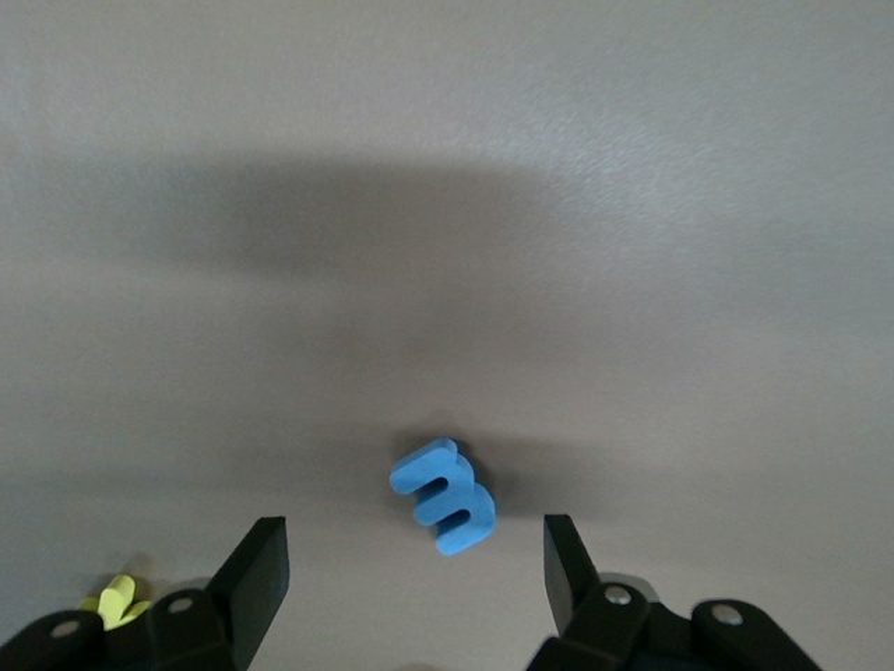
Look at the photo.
estimated width of the curled blue foam letter located at (451, 502) = 2.5 cm
